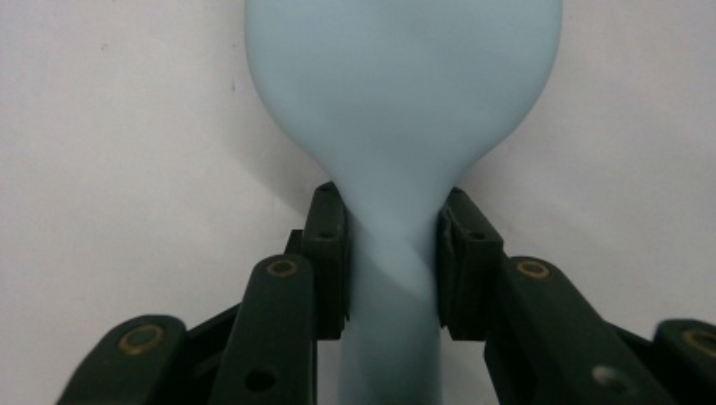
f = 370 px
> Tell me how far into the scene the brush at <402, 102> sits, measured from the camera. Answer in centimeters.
Roughly 7.4cm.
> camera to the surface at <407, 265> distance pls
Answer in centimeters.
Estimated at 8.6cm.
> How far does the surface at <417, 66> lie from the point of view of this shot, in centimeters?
The surface at <417, 66> sits about 7.2cm away.
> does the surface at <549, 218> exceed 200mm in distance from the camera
No.
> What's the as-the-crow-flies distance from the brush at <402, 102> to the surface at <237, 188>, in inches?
Looks like 2.5in.
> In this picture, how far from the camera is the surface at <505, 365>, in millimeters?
The camera is 68mm from the surface at <505, 365>.
